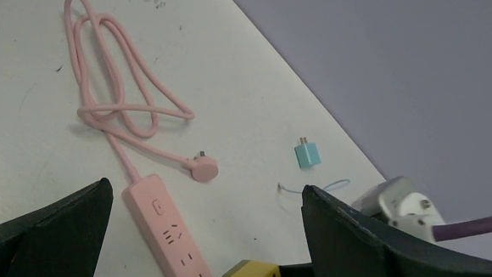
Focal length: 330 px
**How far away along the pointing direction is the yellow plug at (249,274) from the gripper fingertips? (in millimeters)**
28 mm.

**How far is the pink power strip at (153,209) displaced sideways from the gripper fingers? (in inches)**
Close to 2.8 in to the left.

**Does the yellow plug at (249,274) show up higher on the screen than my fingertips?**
No.

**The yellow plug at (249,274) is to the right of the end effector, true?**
yes

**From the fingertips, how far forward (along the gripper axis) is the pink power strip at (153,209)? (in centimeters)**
Looks like 11.2 cm.

